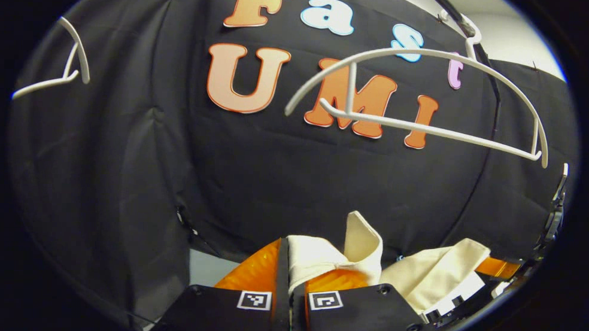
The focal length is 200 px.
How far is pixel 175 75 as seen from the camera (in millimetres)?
616

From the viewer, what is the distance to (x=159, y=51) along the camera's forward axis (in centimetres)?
51.5

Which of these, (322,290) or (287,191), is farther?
(287,191)

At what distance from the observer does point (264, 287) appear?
0.076 metres

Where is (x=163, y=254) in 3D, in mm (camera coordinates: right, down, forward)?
(-636, 510, 678)

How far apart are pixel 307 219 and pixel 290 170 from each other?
1.002 feet

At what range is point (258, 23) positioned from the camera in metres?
0.542

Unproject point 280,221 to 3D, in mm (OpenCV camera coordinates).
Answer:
(-69, 320, 915)

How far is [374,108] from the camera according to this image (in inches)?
26.56

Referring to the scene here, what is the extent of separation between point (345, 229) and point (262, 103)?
0.783 metres

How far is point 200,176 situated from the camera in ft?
2.726

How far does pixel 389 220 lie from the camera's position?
884mm

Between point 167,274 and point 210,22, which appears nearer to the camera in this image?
point 210,22

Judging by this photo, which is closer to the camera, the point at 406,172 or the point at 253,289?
the point at 253,289

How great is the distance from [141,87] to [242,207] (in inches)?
30.57

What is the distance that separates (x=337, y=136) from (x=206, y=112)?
0.544m

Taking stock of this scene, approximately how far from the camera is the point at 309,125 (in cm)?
70.9

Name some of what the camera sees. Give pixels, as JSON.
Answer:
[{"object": "cream garment", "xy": [434, 279]}]
